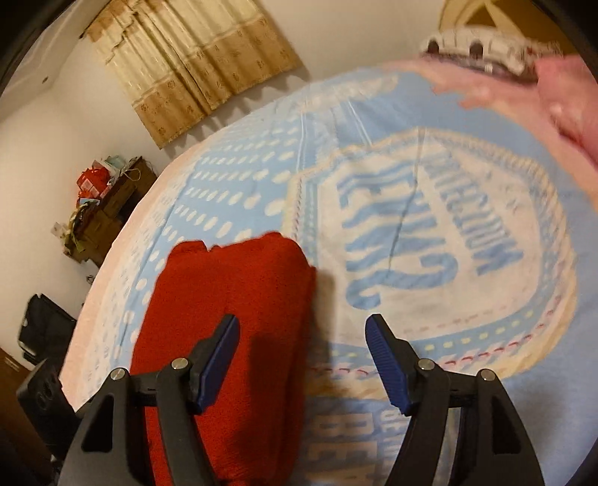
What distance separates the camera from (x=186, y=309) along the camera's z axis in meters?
0.19

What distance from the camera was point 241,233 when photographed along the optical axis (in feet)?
0.94

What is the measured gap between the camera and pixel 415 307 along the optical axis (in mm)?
144

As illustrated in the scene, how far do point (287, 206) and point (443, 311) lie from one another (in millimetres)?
211

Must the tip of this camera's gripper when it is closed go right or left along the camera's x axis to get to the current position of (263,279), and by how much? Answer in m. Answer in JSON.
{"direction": "left", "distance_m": 0.029}

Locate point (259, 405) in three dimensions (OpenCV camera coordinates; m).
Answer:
(-0.024, 0.086, 0.112)

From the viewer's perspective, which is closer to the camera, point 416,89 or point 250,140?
point 416,89

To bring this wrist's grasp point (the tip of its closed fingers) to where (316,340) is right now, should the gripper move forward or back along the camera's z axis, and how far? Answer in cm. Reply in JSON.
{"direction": "forward", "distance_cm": 3.5}

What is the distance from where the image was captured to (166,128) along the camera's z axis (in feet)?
5.35

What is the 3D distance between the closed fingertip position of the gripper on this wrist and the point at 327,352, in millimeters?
45

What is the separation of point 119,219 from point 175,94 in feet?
3.97

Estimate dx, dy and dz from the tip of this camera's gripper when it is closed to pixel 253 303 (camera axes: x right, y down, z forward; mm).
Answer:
(-35, -4, 27)

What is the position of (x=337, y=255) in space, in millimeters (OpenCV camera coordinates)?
(32, -2, 204)

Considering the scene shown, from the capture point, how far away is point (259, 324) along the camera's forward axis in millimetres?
144

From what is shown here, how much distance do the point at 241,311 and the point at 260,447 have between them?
95mm

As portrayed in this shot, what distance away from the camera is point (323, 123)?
1.338 feet

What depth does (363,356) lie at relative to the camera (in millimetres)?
141

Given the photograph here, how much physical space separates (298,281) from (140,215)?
0.85m

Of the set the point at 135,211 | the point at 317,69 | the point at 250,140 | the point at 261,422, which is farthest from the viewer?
the point at 317,69

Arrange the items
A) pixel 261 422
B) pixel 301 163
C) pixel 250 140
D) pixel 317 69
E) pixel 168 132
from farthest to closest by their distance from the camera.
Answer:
pixel 168 132
pixel 317 69
pixel 250 140
pixel 301 163
pixel 261 422

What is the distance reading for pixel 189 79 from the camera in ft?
4.26

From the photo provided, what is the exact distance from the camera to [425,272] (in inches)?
6.07

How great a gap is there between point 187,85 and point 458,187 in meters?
2.12

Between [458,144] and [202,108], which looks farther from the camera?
[202,108]

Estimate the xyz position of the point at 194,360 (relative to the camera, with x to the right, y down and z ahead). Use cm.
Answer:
(-4.0, 3.9, 7.4)

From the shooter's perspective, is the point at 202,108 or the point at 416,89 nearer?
the point at 416,89

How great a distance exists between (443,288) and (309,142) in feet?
1.10
